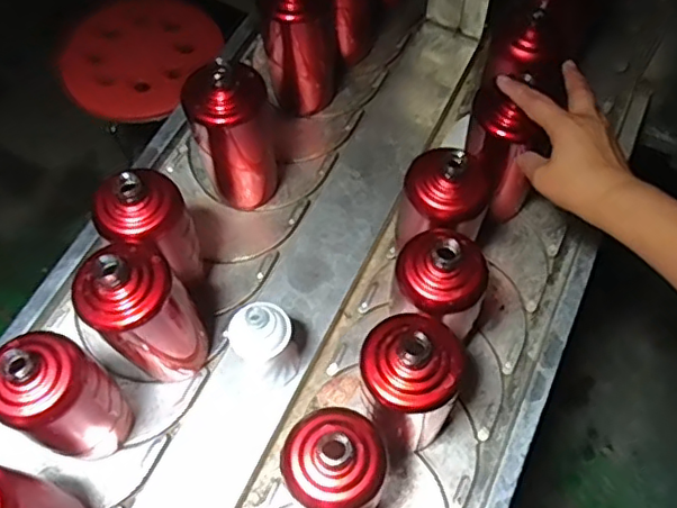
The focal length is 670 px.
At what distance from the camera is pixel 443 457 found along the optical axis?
2.149ft

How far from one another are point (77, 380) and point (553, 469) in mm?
1051

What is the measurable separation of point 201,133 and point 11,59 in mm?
1394

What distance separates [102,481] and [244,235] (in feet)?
0.98

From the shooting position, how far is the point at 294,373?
0.68 m

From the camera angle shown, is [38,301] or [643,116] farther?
[643,116]

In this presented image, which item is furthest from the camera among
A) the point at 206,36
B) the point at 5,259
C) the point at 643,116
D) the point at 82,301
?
the point at 5,259

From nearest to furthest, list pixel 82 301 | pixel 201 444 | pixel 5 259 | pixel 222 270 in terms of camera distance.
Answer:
1. pixel 82 301
2. pixel 201 444
3. pixel 222 270
4. pixel 5 259

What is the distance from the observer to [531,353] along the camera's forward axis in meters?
0.71

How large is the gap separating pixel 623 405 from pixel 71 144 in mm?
1557

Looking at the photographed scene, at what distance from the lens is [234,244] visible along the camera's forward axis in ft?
2.56

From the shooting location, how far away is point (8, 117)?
1776mm

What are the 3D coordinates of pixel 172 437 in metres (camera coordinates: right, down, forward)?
(-0.168, 0.186, 0.679)

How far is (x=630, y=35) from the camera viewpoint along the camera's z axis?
898 mm

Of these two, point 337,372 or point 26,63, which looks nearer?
point 337,372

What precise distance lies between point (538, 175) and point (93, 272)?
1.245 feet

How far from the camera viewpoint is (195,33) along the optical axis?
1321mm

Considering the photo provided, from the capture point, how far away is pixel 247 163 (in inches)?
29.19

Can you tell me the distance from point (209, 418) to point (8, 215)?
129.7 centimetres

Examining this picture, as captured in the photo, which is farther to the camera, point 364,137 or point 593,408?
point 593,408

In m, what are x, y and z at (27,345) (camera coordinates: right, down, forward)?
(-0.252, 0.074, 0.549)

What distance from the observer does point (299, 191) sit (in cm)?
81.2

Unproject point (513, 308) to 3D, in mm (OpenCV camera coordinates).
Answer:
(192, 60, 725)
